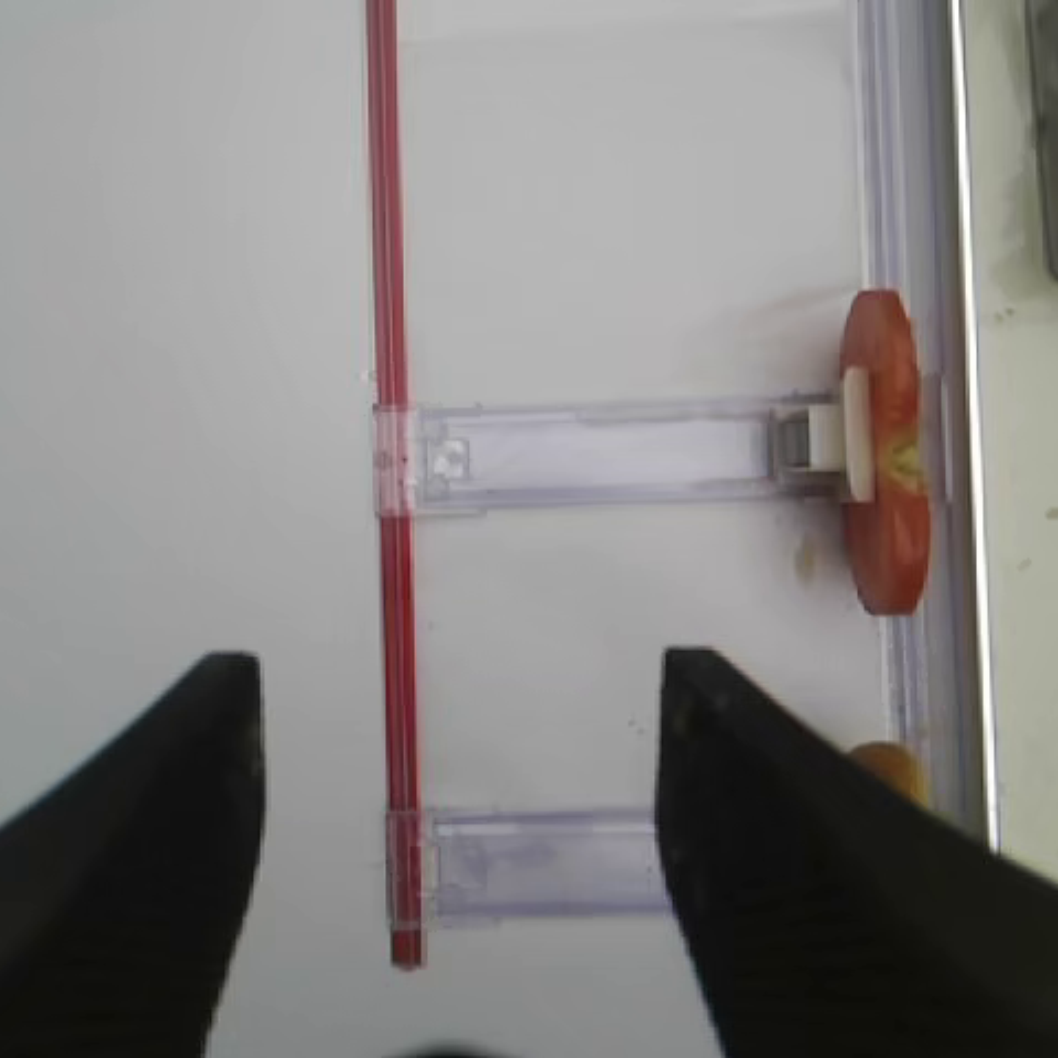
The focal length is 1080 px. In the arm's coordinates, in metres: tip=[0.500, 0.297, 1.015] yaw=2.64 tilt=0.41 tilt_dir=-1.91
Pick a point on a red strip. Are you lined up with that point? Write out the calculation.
Red strip: pixel (391, 331)
Where the gripper would land: (503, 578)
Gap right in the image ≈ -0.038 m
Gap up in the image ≈ 0.085 m
Image right, in the arm's axes = (cos(yaw), sin(yaw)) = (cos(2.64), sin(2.64)) = (-0.877, 0.481)
Image up, in the arm's axes = (-sin(yaw), cos(yaw)) = (-0.481, -0.877)
Move = gap right × image right + gap up × image up = -0.038 × (-0.877, 0.481) + 0.085 × (-0.481, -0.877) = (-0.008, -0.093) m
Goal = tip + move = (0.500, 0.297) + (-0.008, -0.093) = (0.492, 0.204) m
Distance to move = √((-0.008)² + (-0.093)²) = 0.093 m
Lined up (within 0.02 m)? 0.093 ≥ 0.02, so no
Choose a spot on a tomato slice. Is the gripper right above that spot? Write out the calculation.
Tomato slice: pixel (884, 530)
Where the gripper would land: (503, 578)
Gap right in the image ≈ 0.108 m
Gap up in the image ≈ 0.017 m
Image right, in the arm's axes = (cos(yaw), sin(yaw)) = (cos(2.64), sin(2.64)) = (-0.877, 0.481)
Image up, in the arm's axes = (-sin(yaw), cos(yaw)) = (-0.481, -0.877)
Move = gap right × image right + gap up × image up = 0.108 × (-0.877, 0.481) + 0.017 × (-0.481, -0.877) = (-0.103, 0.037) m
Goal = tip + move = (0.500, 0.297) + (-0.103, 0.037) = (0.397, 0.334) m
Distance to move = √((-0.103)² + 0.037²) = 0.109 m
Lined up (within 0.02 m)? 0.109 ≥ 0.02, so no
